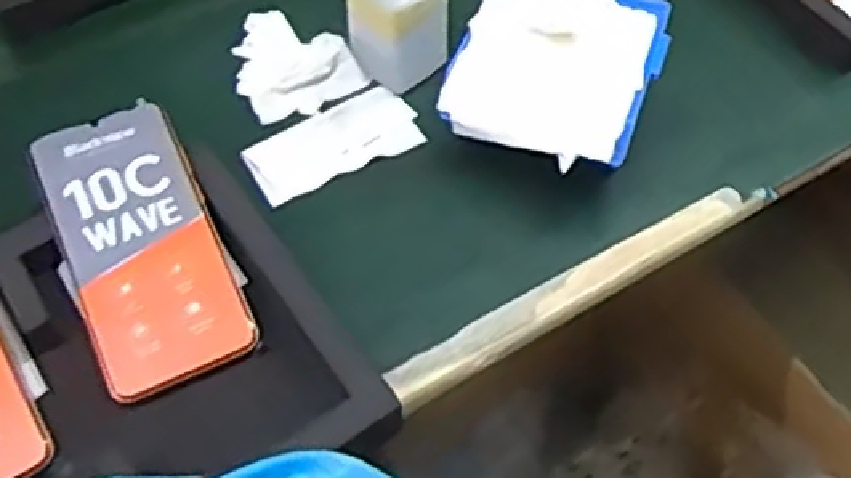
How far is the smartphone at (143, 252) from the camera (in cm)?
52.4
